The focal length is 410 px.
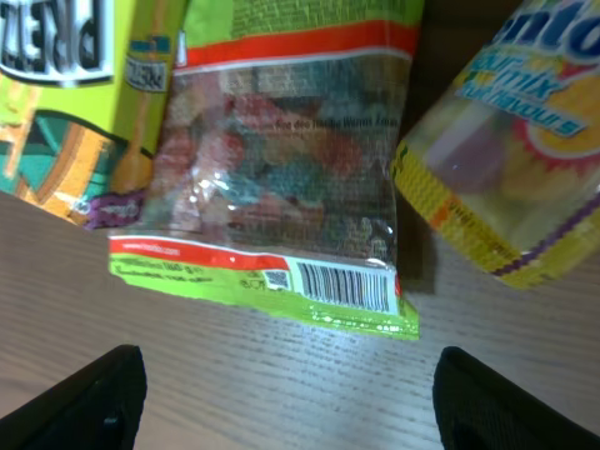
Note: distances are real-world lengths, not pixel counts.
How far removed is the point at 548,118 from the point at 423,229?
0.233 ft

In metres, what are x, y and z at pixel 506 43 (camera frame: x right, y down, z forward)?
(0.050, -0.044, 0.098)

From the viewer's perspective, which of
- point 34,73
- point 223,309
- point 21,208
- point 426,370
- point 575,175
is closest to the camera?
point 575,175

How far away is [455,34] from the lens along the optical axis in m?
0.137

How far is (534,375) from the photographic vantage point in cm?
15.7

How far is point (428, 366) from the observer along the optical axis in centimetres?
16.9

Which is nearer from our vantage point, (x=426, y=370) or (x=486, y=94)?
(x=486, y=94)

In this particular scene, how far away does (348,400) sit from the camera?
185 millimetres

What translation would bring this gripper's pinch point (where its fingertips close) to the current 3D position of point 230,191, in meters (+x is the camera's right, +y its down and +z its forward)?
(-0.021, -0.046, 0.050)

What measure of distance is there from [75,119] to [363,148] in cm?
9.8

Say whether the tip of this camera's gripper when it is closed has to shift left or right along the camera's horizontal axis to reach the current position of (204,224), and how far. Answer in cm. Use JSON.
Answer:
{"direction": "left", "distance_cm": 3.2}

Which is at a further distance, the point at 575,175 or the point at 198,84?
the point at 198,84

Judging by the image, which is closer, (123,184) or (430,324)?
(123,184)

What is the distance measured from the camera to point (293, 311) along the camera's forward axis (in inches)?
6.29

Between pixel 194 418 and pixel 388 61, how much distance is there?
0.651 ft

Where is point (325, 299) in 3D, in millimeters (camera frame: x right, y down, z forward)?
(9, 27, 147)

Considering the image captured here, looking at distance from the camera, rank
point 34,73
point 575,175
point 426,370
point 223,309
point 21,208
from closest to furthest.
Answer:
point 575,175, point 34,73, point 426,370, point 223,309, point 21,208

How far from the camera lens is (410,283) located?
0.162m

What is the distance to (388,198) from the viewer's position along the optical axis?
0.431 feet

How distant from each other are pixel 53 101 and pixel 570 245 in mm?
161

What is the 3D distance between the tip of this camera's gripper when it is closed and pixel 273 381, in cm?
10.8

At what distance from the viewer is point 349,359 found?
17.9cm

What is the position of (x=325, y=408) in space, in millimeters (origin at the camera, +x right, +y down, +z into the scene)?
(12, 86, 189)

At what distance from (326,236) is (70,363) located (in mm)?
194

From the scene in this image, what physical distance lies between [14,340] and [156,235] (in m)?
0.167

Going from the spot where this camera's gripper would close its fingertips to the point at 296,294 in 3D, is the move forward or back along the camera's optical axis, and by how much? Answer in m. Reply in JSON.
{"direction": "forward", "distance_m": 0.056}

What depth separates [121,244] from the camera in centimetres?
16.9
